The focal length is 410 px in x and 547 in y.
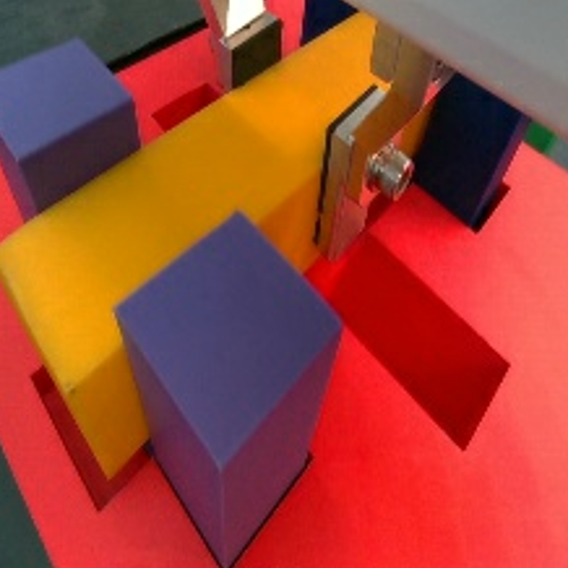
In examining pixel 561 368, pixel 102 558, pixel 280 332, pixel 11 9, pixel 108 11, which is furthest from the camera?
pixel 108 11

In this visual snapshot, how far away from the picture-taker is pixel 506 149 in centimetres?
15.1

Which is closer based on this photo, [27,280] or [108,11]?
[27,280]

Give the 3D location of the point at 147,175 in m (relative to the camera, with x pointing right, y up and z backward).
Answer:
(-0.037, 0.022, -0.108)

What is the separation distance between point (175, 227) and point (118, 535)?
6.2cm

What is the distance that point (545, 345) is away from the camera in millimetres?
149

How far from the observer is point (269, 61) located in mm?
138

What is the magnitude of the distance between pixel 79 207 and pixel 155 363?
4.9cm

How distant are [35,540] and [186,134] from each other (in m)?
0.127

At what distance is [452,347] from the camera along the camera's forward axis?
15.9cm

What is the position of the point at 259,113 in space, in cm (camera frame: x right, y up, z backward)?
(-0.8, 4.0, -12.5)

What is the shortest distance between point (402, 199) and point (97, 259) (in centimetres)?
12.9

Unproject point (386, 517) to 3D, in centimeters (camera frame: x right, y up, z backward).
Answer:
(2.8, -4.9, -11.5)

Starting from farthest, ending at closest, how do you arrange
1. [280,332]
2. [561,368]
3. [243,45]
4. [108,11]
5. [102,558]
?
[108,11] → [561,368] → [243,45] → [102,558] → [280,332]

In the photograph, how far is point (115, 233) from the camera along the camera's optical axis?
0.097 metres

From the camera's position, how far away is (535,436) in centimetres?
13.1

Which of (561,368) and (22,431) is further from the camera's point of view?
(561,368)

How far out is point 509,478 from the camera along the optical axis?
124 mm

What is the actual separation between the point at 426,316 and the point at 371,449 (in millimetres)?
55

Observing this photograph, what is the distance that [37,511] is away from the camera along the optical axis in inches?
4.16

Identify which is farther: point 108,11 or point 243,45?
point 108,11

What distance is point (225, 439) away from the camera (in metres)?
0.065
